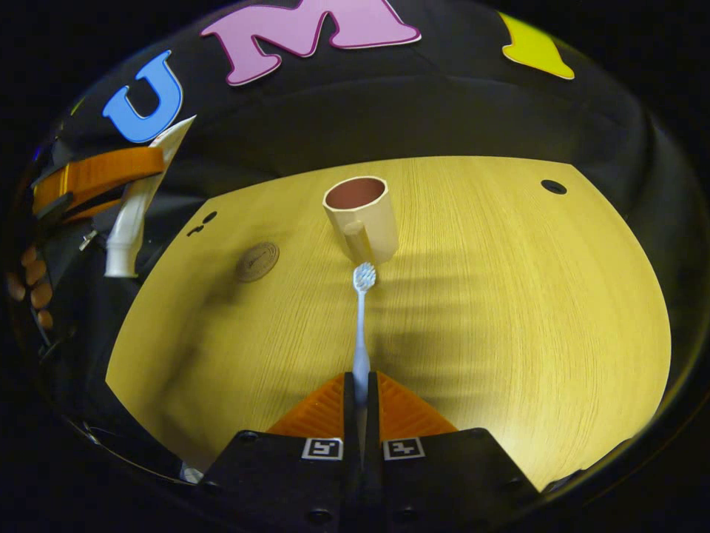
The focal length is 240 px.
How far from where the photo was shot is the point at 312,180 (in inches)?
21.24

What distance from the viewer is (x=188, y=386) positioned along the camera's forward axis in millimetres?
252

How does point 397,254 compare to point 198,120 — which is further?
point 198,120

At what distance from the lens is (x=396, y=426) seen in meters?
0.076

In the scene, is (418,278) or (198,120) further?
(198,120)

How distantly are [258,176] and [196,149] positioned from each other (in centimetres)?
20.8

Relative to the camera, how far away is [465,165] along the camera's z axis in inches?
16.73

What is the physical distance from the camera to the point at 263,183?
0.619 m

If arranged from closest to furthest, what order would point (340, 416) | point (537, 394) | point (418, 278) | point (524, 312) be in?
point (340, 416) < point (537, 394) < point (524, 312) < point (418, 278)

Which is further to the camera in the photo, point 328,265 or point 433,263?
point 328,265

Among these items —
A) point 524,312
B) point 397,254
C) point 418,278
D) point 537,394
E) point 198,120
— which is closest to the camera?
point 537,394

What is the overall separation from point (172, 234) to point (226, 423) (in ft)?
2.629

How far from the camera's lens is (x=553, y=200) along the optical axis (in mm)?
297

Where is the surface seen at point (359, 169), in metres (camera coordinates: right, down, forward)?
(0.009, -0.258, 0.514)

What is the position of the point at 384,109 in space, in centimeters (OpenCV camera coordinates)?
(5.4, -34.1, 36.1)

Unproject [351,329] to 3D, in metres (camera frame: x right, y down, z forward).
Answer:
(-0.004, 0.080, 0.260)

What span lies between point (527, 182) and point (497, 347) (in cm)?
36.6

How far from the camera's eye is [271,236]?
0.425m

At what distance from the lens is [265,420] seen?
20.3 cm

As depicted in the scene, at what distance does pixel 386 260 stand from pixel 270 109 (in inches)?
16.47

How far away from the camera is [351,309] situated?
278 millimetres

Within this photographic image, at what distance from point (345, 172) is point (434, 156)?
0.696 ft

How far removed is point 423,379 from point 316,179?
1.710ft
